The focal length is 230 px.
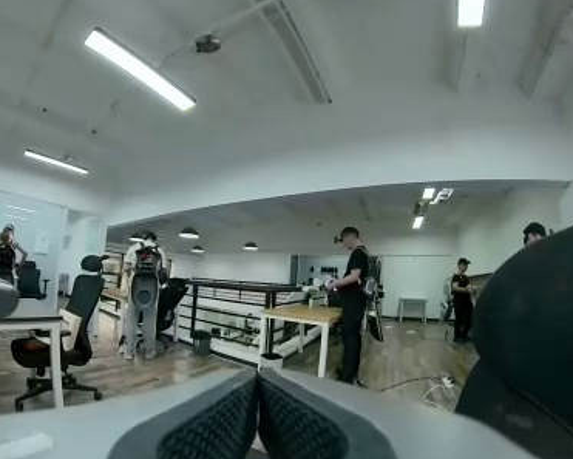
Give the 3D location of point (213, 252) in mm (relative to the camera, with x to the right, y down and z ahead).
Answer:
(-1715, 538, 5314)

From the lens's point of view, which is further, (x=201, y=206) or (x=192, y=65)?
(x=201, y=206)

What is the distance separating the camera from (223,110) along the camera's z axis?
3.336 m

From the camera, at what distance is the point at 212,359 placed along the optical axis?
266.3cm

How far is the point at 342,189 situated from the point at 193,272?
4269 millimetres

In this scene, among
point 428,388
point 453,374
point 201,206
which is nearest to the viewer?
point 428,388

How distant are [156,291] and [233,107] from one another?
9.289 ft

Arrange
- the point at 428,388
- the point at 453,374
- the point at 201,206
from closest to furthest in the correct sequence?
1. the point at 428,388
2. the point at 453,374
3. the point at 201,206

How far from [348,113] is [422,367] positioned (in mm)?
3483

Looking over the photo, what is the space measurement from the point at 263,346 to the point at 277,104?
10.672ft

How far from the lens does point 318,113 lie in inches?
119.16

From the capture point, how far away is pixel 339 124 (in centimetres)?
288.1

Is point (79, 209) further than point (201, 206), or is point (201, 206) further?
point (79, 209)

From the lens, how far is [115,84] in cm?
259.8

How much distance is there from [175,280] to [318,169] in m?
2.393

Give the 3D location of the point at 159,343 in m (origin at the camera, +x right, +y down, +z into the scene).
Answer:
(-1.781, 1.614, 2.769)

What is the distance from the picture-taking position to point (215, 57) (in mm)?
2419

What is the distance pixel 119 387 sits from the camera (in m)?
1.530

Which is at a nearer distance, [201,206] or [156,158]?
[201,206]

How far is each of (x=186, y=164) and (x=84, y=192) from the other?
284.1cm

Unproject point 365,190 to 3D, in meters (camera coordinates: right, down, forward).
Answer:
(0.913, -0.452, 2.676)

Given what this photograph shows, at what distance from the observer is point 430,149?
236.4 centimetres

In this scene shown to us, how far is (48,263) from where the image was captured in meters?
3.384
